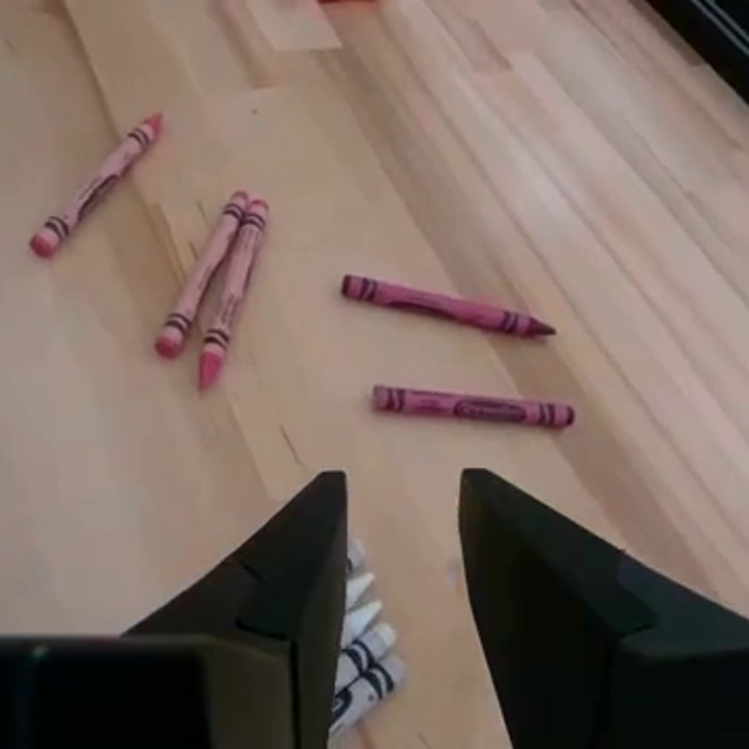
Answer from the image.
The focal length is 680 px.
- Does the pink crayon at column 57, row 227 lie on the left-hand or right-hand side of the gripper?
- Left
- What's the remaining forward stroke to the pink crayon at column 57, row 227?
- About 16.7 cm
